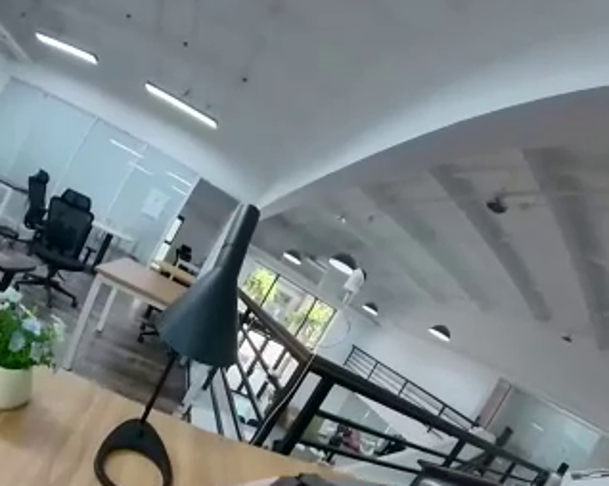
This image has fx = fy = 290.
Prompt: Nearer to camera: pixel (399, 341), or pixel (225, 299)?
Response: pixel (225, 299)

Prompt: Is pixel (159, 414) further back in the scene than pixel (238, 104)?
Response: no

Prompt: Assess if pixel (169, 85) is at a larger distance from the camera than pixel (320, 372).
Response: yes

